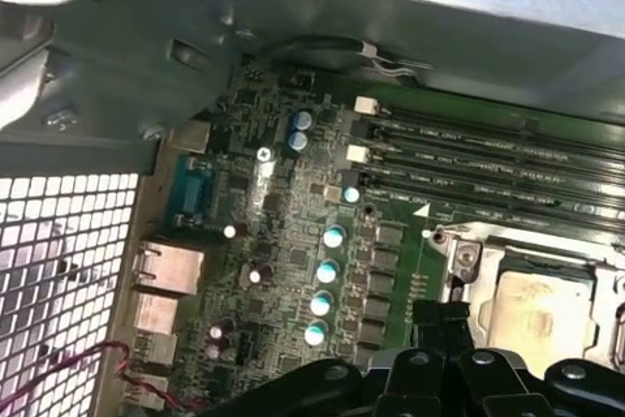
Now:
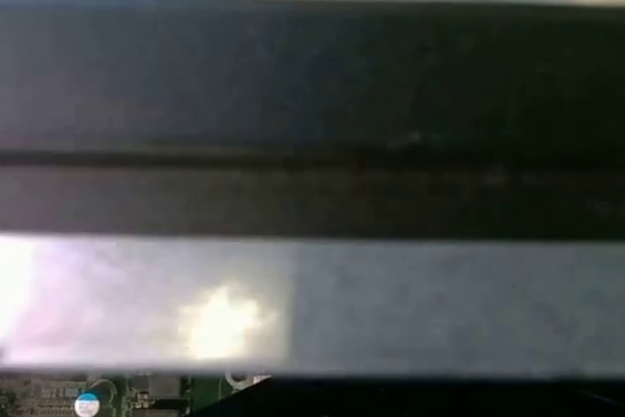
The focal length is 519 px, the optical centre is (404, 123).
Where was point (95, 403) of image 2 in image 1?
[340, 236]
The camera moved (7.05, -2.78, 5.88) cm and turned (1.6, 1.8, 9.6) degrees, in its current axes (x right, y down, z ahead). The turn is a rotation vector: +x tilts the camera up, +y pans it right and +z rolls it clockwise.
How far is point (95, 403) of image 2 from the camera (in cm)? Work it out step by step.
In image 1: (340, 236)
Lens distortion: small
Without the rotation = (340, 236) rotated by (-1.6, -1.8, -9.6) degrees = (344, 262)
Disparity in x = 344 - 95 = 249 px
Pixels from centre = 344 - 404 = -60 px
Depth = (focal length * move right - pixels from centre * move ahead) / disparity = (519 * 7.05 - (-60) * 5.88) / 249 = (3658.95 - (-352.8)) / 249 = 4011.75 / 249 = 16.1 cm
